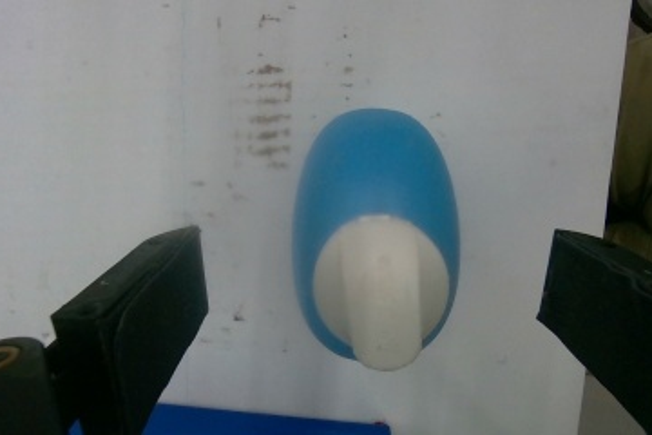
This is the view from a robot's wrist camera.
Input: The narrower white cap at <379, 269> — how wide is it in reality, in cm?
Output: 3.2 centimeters
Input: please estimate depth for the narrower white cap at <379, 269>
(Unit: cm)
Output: 8.8 centimeters
